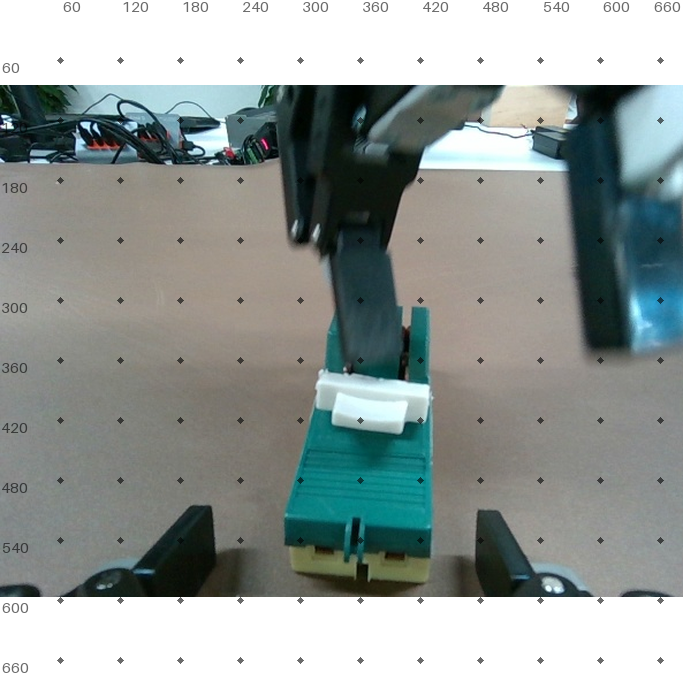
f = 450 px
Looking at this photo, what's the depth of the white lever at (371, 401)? From the viewpoint of this photo, the white lever at (371, 401) is 0.153 m away.
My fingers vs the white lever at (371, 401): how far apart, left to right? I need to move sideways to line up with the white lever at (371, 401), and the move is 0.010 m to the right.
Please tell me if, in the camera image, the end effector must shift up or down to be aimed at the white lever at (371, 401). Going by the hand-eye camera, the hand must shift toward the white lever at (371, 401) up.
